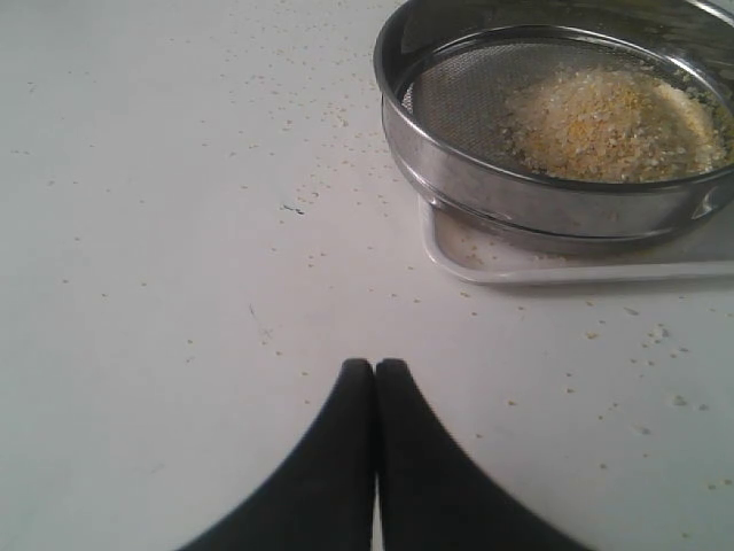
| camera range gap the bench at 139,230 over the white tray at 574,268 (m) | 0.051 |
| camera-to-sieve at 516,189 distance (m) | 0.243 |
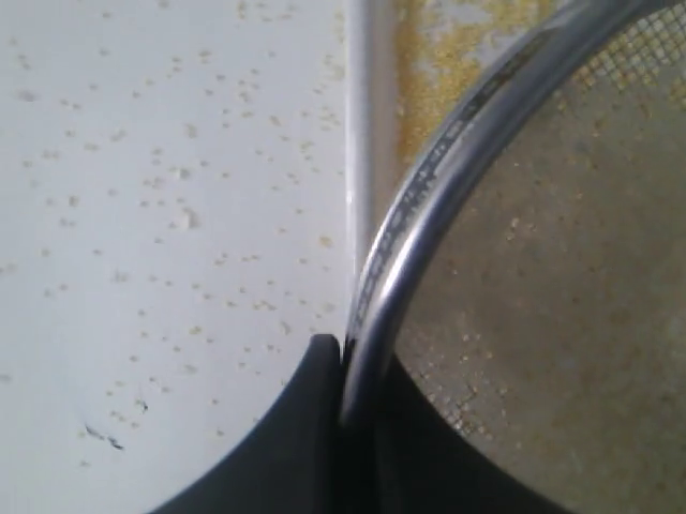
| camera-to-point 124,468 distance (m) | 0.183 |
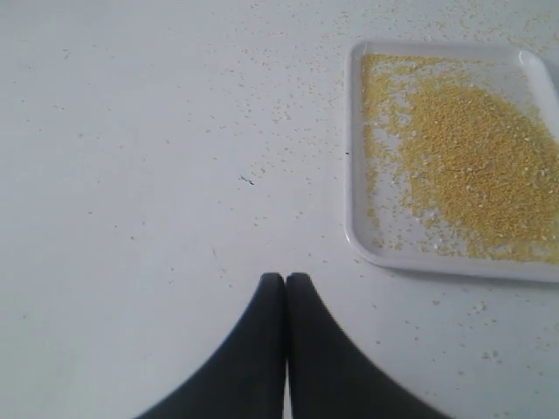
| camera-to-tray at 353,157 distance (m) | 0.363 |
